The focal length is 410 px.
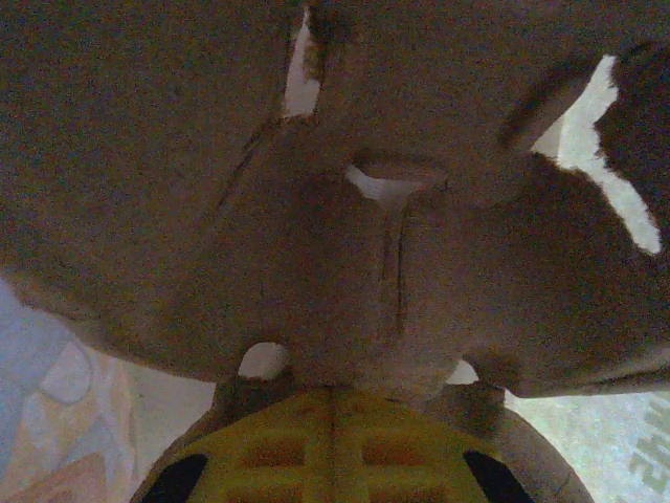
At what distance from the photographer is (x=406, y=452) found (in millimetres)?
69

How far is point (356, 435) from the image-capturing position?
0.068 metres

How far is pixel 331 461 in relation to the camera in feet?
0.207

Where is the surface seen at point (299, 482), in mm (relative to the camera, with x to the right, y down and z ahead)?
(-4, 32, 57)

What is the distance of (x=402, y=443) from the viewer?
70mm

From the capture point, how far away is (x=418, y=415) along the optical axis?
2.92 inches

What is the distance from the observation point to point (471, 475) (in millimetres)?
57

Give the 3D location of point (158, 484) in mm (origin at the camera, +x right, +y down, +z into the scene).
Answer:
(-23, 32, 56)

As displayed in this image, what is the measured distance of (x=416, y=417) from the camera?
7.3cm

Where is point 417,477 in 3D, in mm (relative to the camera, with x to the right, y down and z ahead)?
(12, 32, 58)

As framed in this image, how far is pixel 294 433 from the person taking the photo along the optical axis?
0.070 m

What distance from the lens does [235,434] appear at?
0.226ft
